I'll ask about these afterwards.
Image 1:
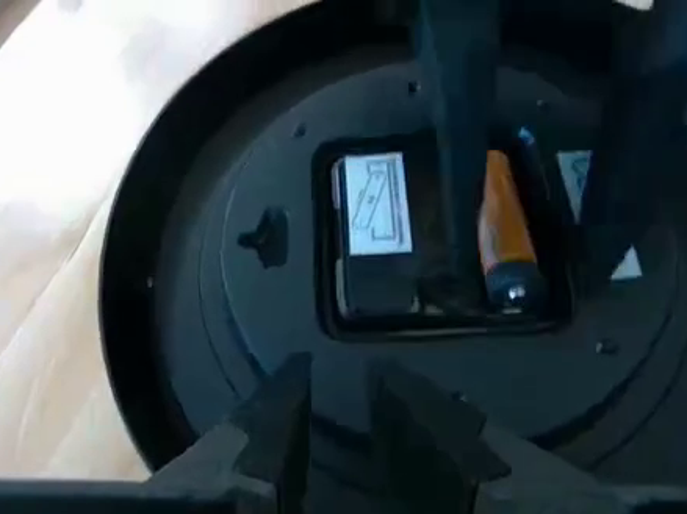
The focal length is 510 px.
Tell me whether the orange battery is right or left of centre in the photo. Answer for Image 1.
right
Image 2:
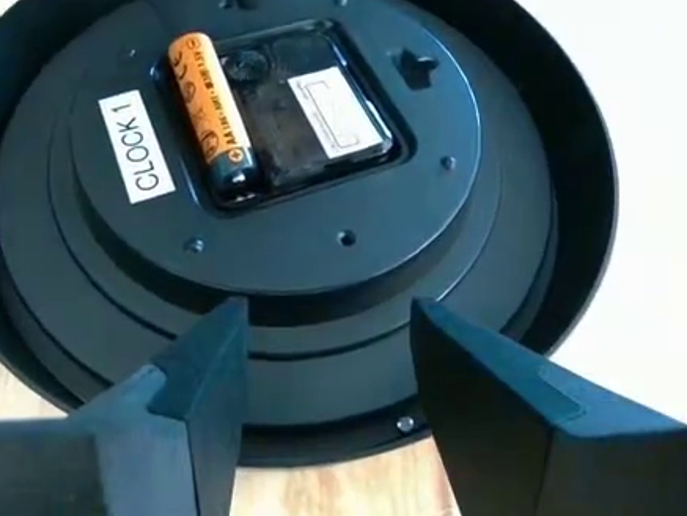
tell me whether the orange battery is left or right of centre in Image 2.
left
